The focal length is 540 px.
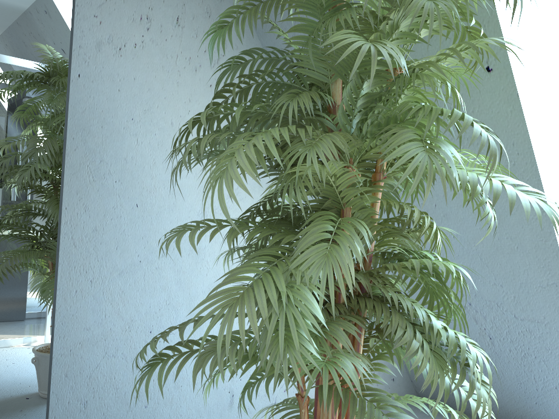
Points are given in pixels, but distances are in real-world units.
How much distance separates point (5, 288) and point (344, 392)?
1.28 metres

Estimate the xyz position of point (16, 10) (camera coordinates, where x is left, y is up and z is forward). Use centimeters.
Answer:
(91, 69, 186)

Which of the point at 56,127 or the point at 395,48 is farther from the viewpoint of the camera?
the point at 56,127

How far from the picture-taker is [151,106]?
2167 mm

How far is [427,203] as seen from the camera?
2363mm

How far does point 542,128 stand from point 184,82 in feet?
4.59

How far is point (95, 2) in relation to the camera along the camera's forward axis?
6.61 ft

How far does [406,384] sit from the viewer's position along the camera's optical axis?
10.8ft

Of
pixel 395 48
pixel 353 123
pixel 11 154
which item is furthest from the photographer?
pixel 11 154

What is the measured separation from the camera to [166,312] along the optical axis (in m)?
2.23

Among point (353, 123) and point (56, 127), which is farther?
point (56, 127)

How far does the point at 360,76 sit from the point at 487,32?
72cm

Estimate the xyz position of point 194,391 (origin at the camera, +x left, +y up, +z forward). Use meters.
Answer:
(0.37, -0.79, 2.33)

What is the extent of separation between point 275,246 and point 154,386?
132 cm

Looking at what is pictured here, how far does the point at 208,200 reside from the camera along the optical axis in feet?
7.70

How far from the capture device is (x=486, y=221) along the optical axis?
1159 millimetres

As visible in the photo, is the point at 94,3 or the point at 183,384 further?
the point at 183,384

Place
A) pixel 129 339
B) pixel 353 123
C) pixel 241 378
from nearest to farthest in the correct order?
pixel 353 123
pixel 129 339
pixel 241 378

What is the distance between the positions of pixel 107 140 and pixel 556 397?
7.57ft

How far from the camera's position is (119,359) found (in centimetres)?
211

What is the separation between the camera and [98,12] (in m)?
2.02

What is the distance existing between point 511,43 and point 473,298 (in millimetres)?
1654

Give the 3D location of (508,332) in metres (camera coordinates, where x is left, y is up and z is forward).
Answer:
(-1.06, -0.57, 2.47)
